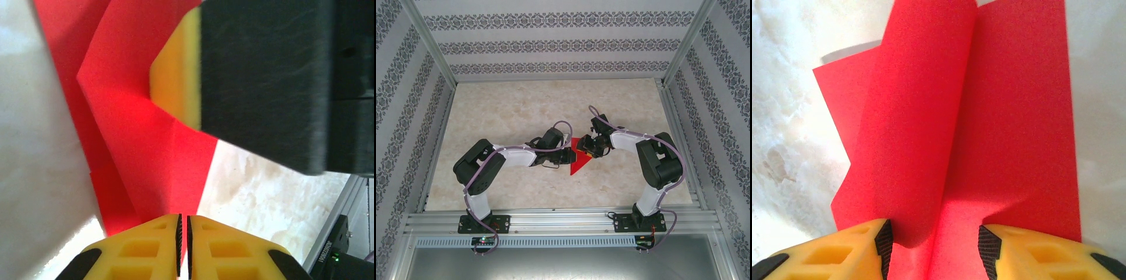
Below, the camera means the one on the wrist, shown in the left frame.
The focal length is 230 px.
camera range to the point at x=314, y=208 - 29.9 cm
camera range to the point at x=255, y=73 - 5.9 cm
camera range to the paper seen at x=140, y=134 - 11.4 cm
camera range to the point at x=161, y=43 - 11.5 cm
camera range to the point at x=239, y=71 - 6.1 cm
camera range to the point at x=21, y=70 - 8.2 cm
